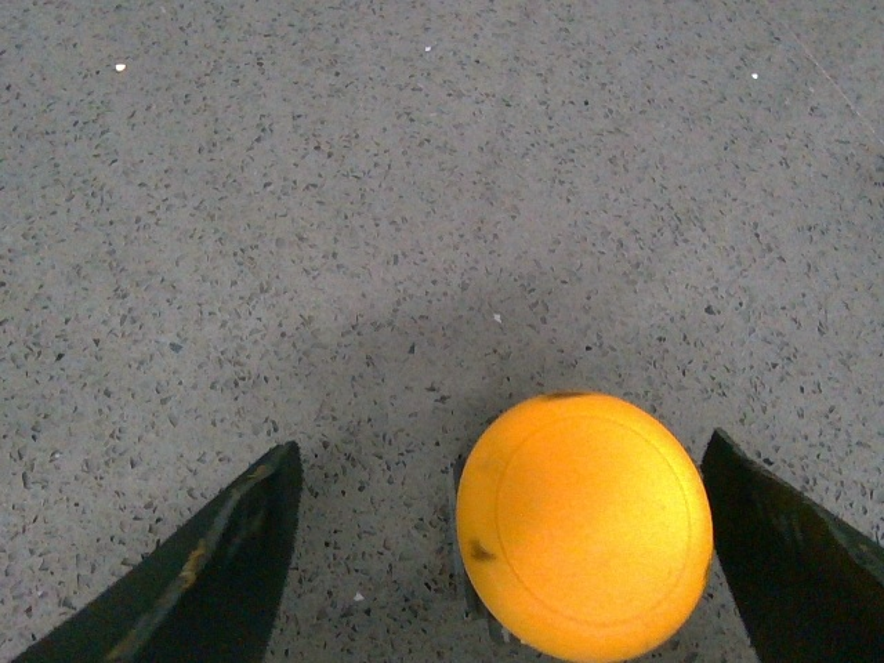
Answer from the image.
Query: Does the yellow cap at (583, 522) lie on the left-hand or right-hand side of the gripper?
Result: right
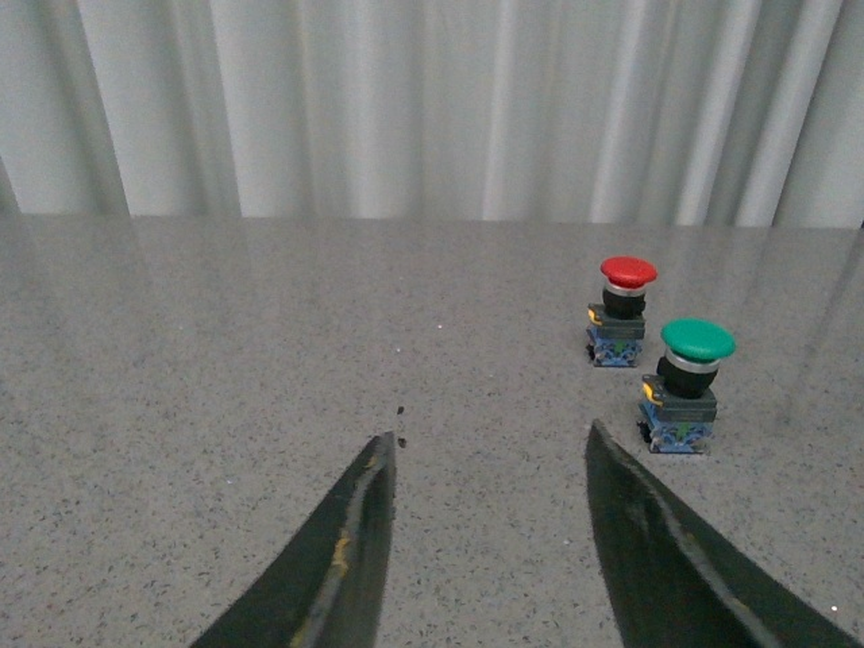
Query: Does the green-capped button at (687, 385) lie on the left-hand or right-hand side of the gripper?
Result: right
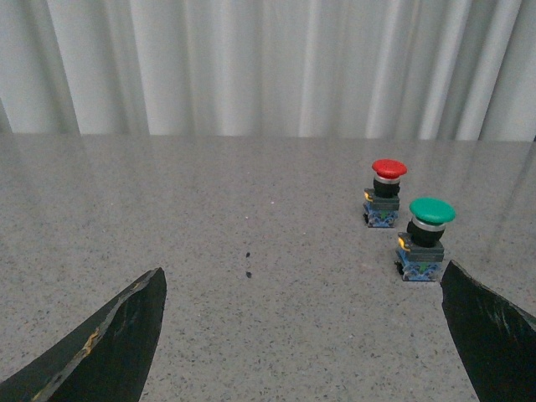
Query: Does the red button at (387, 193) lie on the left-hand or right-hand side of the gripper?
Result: right
